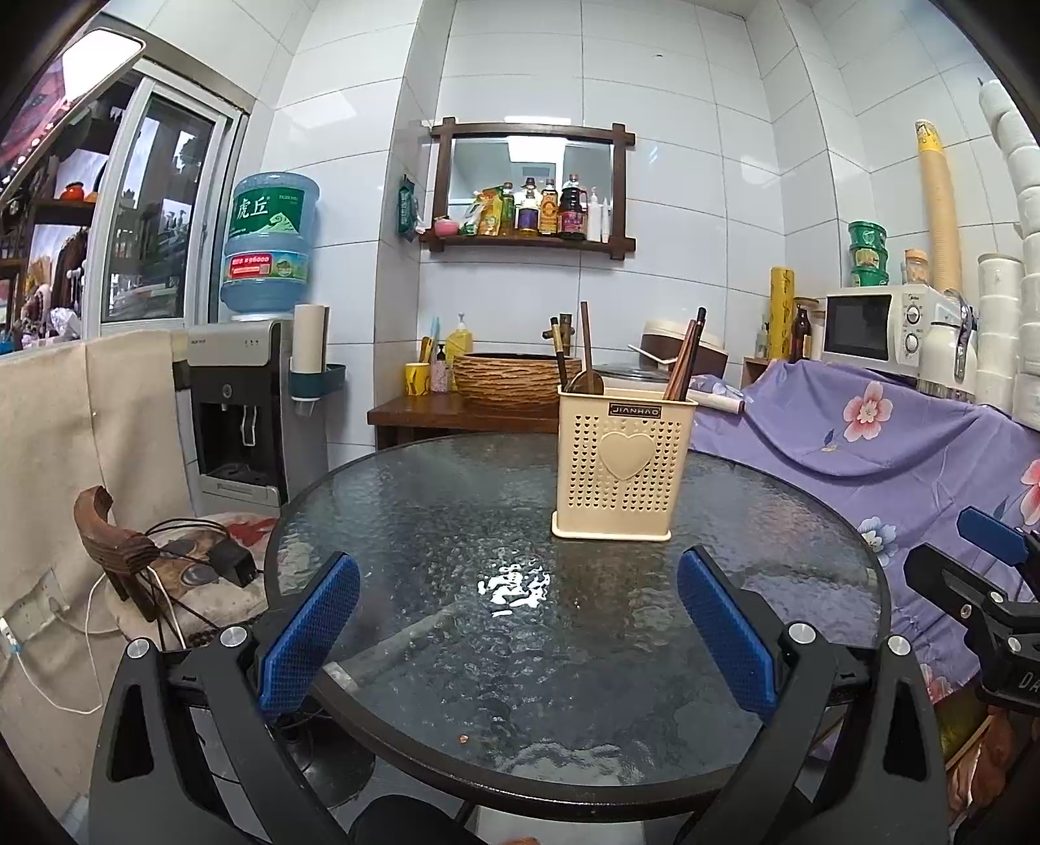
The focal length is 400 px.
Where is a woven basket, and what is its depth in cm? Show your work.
Location: (504, 379)
Opposite edges: (505, 406), (506, 353)
Apparent size = √((506 − 505)² + (406 − 353)²) = 53 px
Physical size ≈ 14.0 cm
Distance = focal length × physical size ÷ apparent size = 400 × 14.0 ÷ 53 = 105.7 cm
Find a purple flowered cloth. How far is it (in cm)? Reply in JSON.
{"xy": [825, 444], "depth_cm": 79.6}
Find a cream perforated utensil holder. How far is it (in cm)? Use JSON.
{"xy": [623, 447], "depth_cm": 38.8}
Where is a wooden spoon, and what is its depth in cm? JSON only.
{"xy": [586, 383], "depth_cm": 41.5}
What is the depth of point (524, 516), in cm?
47.4
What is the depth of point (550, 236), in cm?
125.5
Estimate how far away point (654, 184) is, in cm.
125.5
